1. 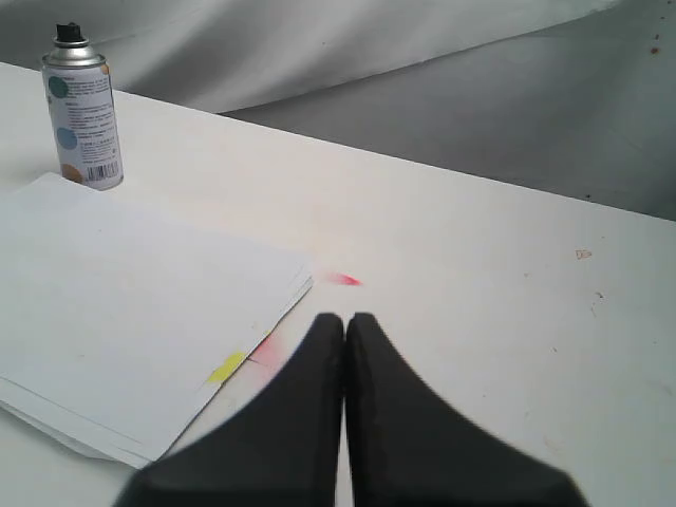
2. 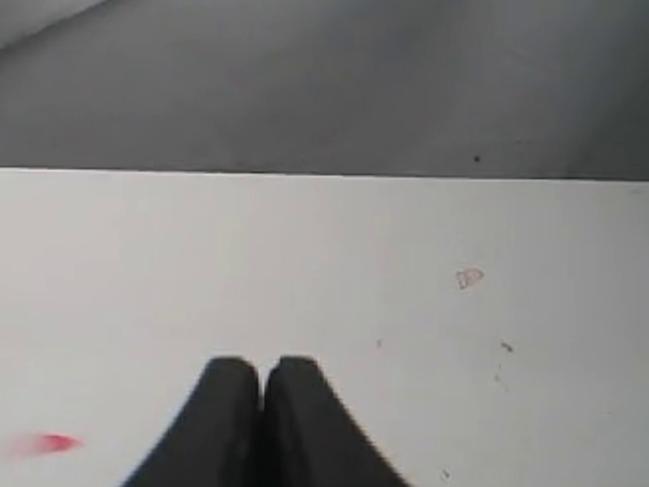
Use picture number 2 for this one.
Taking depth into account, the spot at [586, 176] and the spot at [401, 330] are 0.579 m apart.
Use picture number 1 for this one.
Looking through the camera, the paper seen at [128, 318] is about 0.399 m away.
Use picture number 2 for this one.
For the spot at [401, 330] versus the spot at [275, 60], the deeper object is the spot at [275, 60].
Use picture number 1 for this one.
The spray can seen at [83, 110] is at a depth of 0.555 m.
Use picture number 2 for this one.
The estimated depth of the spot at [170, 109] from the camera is 0.970 m.
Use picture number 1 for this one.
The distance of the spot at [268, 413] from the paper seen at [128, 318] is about 0.360 m.
